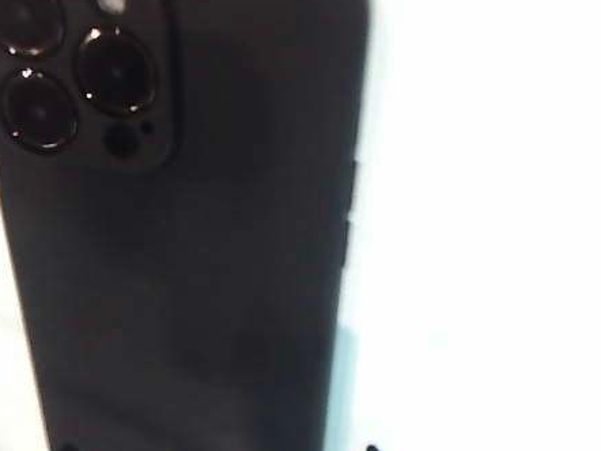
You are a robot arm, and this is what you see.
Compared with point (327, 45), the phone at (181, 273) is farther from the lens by 0.027 meters.
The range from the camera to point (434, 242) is 0.134 meters.
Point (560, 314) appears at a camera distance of 0.138 meters.
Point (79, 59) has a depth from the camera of 0.118 meters.
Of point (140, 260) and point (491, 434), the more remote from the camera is point (491, 434).
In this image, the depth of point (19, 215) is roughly 0.137 meters.
